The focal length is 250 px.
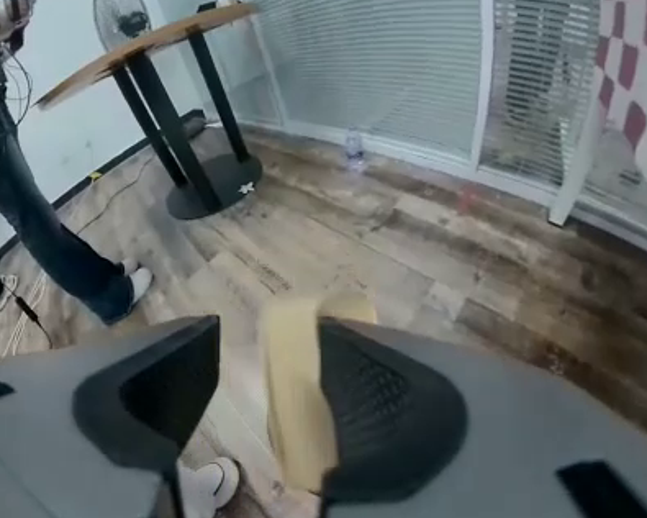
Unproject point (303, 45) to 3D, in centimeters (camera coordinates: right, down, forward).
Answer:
(-4.6, -93.7, 83.5)

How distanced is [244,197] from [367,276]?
649mm

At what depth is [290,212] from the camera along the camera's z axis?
940 mm

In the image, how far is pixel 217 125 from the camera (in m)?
1.703

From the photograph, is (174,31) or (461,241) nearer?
(174,31)

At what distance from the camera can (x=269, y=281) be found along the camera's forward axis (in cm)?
77.3

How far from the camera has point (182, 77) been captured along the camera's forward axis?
1.613 m

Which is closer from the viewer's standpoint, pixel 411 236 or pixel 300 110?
pixel 411 236

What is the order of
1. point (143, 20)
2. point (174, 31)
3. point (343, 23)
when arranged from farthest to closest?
point (143, 20) → point (343, 23) → point (174, 31)

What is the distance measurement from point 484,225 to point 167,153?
4.741ft

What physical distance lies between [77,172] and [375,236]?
94.82 inches

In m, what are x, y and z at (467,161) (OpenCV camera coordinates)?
(0.561, -0.336, 0.851)

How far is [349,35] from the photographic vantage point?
0.701 meters

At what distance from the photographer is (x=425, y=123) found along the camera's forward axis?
0.845m

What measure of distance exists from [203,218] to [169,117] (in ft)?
1.535

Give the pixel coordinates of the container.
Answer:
(300, 400)

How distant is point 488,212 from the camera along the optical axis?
78.9cm

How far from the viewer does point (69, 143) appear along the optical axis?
1.202 metres
